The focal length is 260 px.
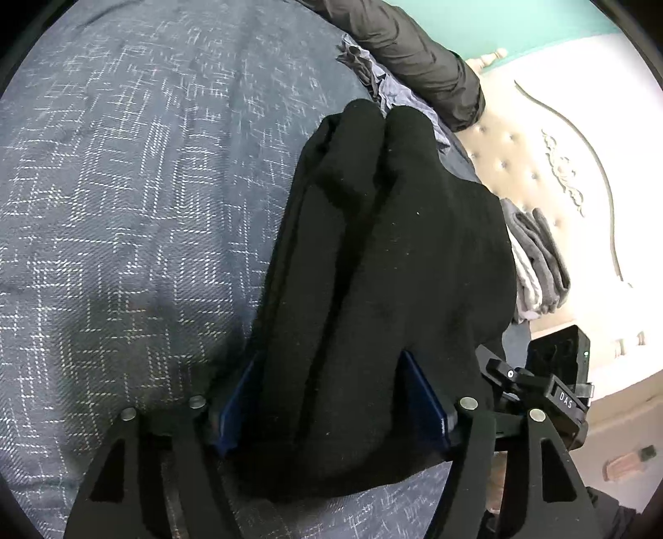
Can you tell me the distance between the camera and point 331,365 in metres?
0.091

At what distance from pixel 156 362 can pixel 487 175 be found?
1.111m

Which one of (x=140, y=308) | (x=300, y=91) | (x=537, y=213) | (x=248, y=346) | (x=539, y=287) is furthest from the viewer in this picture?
(x=537, y=213)

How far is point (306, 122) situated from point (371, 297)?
0.158 m

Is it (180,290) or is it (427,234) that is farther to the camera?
(427,234)

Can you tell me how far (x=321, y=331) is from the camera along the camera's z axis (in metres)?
0.100

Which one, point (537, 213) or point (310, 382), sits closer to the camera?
point (310, 382)

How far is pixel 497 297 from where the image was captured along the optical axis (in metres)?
0.160

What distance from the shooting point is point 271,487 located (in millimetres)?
78

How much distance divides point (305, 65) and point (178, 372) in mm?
324

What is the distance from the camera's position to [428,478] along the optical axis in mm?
151

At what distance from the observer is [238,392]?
7.4 centimetres

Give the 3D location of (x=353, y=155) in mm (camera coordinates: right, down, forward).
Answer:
(11, -67, 122)

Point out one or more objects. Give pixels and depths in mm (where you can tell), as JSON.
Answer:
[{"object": "folded black fleece garment", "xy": [394, 270], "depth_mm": 105}, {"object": "blue-grey patterned bedspread", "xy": [124, 186], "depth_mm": 72}, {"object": "dark grey puffy jacket", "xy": [422, 62]}, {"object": "cream tufted headboard", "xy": [559, 165]}]

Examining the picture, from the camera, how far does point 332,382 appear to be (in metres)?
0.089

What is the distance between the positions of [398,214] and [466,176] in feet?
2.582

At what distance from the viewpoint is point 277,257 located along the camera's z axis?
0.390 ft

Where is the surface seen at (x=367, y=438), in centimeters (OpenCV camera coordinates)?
(1.4, 6.2, 8.7)
